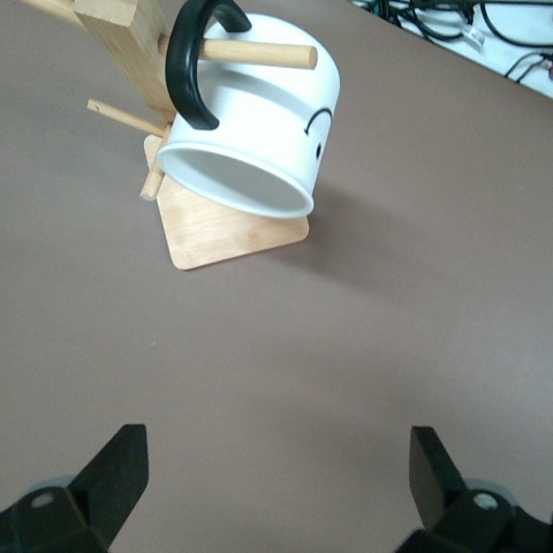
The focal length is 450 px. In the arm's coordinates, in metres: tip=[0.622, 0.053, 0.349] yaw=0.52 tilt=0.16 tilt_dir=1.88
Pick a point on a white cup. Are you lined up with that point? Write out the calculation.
White cup: pixel (278, 120)
Going straight down, the gripper lands at: (289, 355)
Gap right in the image ≈ 0.000 m
Gap up in the image ≈ 0.150 m
Image right, in the arm's axes = (cos(yaw), sin(yaw)) = (cos(0.52), sin(0.52)) = (0.868, 0.497)
Image up, in the arm's axes = (-sin(yaw), cos(yaw)) = (-0.497, 0.868)
Move = gap right * image right + gap up * image up = 0.000 * (0.868, 0.497) + 0.150 * (-0.497, 0.868) = (-0.075, 0.130) m
Target = tip + move = (0.622, 0.053) + (-0.075, 0.130) = (0.547, 0.183) m
Distance to move = sqrt((-0.075)^2 + 0.130^2) = 0.150 m
Lined up (within 0.02 m)? 0.150 >= 0.02, so no
